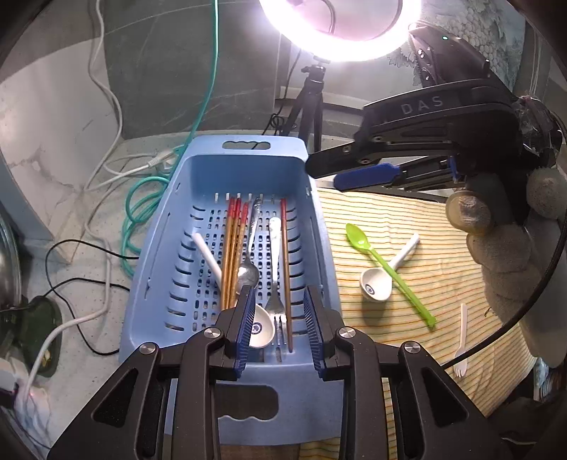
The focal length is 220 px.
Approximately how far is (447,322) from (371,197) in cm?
22.3

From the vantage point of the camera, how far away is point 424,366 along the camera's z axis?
0.054 m

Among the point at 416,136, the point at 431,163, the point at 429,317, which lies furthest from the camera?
the point at 429,317

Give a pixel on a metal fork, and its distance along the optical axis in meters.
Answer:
(274, 301), 0.238 meters

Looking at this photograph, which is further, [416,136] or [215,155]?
[215,155]

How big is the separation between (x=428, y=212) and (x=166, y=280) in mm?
423

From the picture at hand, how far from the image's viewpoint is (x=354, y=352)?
0.220ft

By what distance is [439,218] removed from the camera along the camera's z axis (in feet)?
1.058

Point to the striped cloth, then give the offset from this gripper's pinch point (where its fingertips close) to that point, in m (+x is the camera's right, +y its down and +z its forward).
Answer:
(425,283), offset (0.196, 0.029, 0.111)

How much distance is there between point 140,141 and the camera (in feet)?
1.275

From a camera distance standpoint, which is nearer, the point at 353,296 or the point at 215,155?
the point at 353,296

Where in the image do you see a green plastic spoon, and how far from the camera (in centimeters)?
(386, 262), 24.5 centimeters

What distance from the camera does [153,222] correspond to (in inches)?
7.89

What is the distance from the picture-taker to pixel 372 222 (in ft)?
0.977

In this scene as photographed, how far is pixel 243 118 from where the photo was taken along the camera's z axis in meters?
0.394

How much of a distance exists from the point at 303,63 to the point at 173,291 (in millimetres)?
470

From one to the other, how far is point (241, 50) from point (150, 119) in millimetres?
240

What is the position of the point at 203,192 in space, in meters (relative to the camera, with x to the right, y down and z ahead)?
(-0.118, -0.067, 0.319)

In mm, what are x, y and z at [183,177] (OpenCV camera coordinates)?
(-130, -79, 270)

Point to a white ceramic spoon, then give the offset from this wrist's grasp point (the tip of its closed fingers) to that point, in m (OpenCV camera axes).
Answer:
(260, 331), offset (-0.018, 0.059, 0.069)

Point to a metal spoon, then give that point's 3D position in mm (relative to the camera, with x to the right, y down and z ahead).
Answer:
[247, 272], at (-37, 44, 254)

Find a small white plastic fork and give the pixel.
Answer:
(461,339)

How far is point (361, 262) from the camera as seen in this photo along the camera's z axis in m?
0.253
